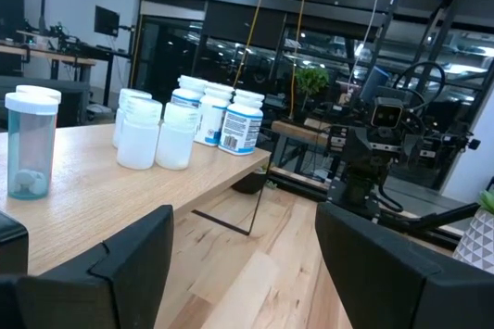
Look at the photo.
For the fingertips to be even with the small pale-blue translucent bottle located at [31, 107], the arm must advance 7 cm.
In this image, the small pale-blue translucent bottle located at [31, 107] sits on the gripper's left.
